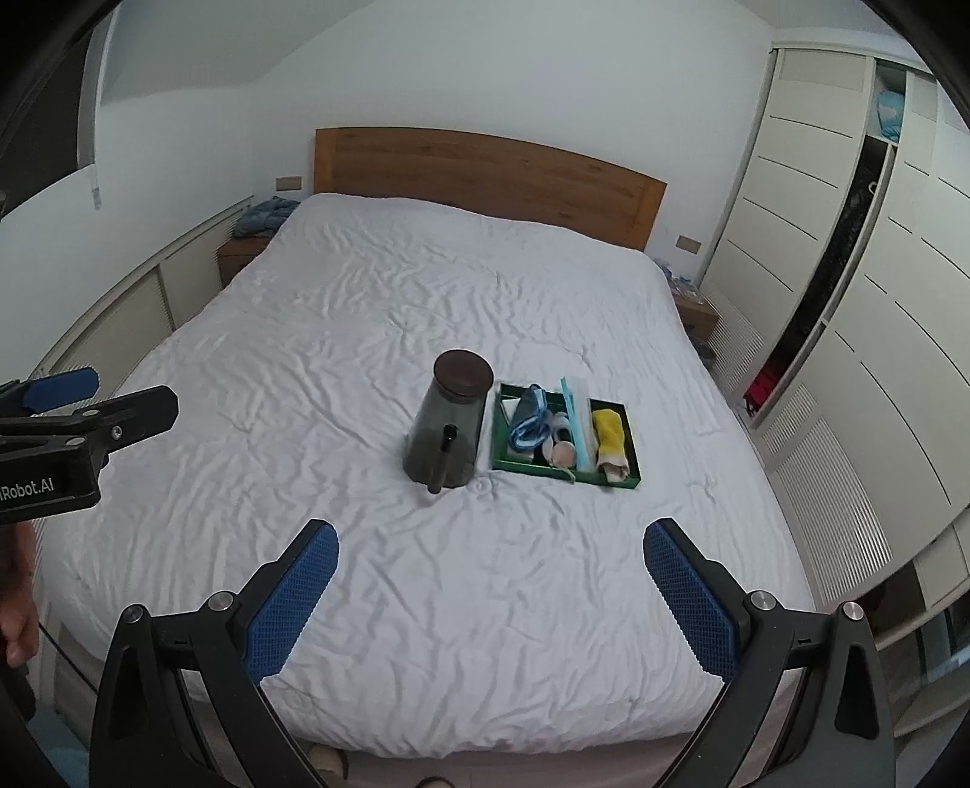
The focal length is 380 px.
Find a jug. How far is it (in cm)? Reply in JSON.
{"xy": [442, 441], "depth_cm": 54.8}
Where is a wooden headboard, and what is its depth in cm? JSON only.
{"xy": [493, 176], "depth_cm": 163.2}
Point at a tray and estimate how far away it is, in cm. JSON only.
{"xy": [507, 392], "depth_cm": 83.6}
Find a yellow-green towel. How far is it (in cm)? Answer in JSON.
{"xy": [607, 422], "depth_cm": 78.3}
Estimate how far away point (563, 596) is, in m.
0.536
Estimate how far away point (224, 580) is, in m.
0.433
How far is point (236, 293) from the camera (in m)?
0.961
